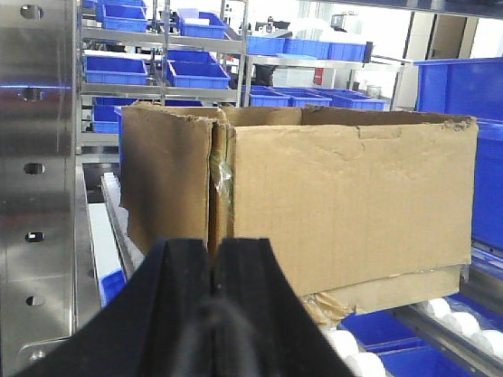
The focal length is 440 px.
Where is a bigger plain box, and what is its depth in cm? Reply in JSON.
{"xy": [357, 195], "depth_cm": 42.4}
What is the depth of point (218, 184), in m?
0.382
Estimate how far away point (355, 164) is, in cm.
41.7
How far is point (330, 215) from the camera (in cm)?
41.6
